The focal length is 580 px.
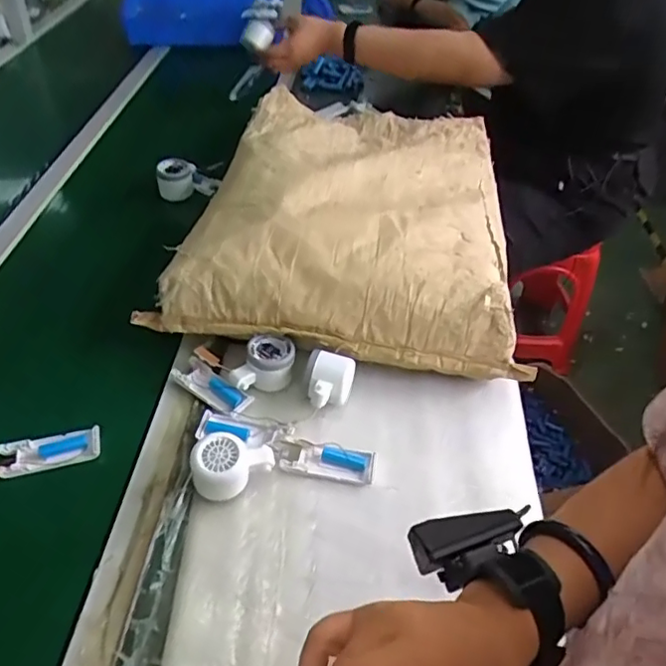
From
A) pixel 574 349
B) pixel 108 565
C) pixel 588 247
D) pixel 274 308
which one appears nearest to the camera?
pixel 108 565

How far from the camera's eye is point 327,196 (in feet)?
2.580

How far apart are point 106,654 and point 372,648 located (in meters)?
0.339

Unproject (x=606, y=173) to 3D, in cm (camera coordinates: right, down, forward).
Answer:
(63.0, -36.7, 133.4)

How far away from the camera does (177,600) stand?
1.776 feet

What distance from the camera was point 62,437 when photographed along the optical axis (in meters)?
0.647

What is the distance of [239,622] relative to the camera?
20.69 inches

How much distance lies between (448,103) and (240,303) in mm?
925

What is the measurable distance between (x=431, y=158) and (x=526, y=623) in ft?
2.547

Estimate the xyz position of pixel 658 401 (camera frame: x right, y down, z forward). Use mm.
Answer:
(226, 47, 402)

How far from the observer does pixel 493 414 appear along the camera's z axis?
74.4 centimetres

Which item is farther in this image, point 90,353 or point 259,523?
point 90,353

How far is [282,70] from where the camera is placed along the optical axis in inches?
47.60

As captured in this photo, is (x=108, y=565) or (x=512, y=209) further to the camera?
(x=512, y=209)

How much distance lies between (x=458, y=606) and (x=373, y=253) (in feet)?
1.497

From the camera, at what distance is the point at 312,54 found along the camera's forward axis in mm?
1131

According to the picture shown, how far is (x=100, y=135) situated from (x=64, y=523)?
2.361 feet

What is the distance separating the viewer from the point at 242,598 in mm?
539

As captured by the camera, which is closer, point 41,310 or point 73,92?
point 41,310

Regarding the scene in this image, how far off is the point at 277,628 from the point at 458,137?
0.911m

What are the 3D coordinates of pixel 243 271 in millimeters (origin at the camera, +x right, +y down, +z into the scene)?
(-108, -74, 698)

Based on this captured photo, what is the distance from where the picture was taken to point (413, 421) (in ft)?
2.391

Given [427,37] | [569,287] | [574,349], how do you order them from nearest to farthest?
[427,37] < [569,287] < [574,349]
